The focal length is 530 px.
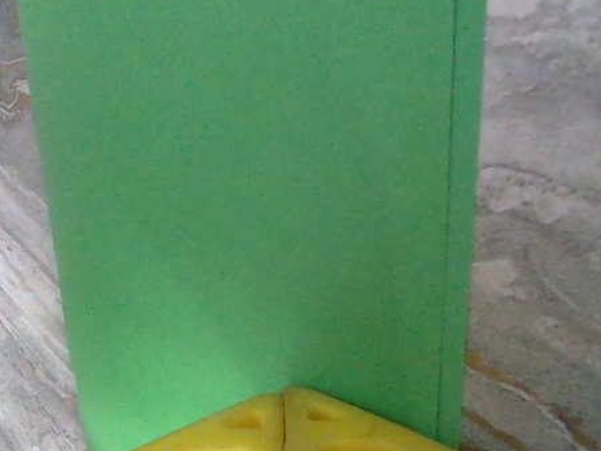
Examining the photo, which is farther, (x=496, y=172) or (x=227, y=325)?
(x=227, y=325)

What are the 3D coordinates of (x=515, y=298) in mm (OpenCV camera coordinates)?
(27, 9, 66)

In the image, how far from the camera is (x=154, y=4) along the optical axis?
9.1 cm

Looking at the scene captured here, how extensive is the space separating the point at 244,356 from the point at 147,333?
3.0cm

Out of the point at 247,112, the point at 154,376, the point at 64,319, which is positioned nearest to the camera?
the point at 247,112

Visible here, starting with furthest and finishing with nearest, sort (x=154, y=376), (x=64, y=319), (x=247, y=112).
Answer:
1. (x=64, y=319)
2. (x=154, y=376)
3. (x=247, y=112)

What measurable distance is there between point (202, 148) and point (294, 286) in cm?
2.9

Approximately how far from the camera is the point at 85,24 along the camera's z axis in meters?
0.104

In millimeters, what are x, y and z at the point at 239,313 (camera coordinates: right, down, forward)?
(-11, 16, 97)

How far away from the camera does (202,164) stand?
93 mm

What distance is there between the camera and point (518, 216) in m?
0.064

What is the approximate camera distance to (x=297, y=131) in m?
0.079

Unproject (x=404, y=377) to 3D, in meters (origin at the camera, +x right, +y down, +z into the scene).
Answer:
(0.015, 0.023, 0.079)

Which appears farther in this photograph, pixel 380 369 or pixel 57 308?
pixel 57 308

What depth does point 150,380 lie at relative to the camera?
0.122 meters

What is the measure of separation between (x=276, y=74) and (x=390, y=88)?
0.019m

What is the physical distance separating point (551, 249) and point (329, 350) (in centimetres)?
3.9

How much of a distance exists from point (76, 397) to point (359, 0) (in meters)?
0.135

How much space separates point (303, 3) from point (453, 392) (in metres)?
0.058

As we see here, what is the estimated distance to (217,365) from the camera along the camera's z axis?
0.105 m

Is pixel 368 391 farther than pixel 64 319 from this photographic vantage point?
No

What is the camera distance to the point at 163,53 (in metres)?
0.093

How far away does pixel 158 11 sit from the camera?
9.1 cm
